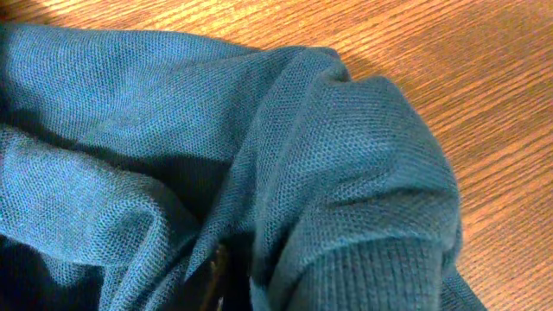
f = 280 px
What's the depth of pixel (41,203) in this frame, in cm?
9.1 centimetres

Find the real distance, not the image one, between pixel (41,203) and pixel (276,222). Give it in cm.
7.8 centimetres

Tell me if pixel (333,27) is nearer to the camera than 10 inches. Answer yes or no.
Yes

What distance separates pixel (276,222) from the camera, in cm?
7.6 centimetres

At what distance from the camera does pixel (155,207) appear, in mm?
85 millimetres

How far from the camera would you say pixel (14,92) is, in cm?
10.9 centimetres

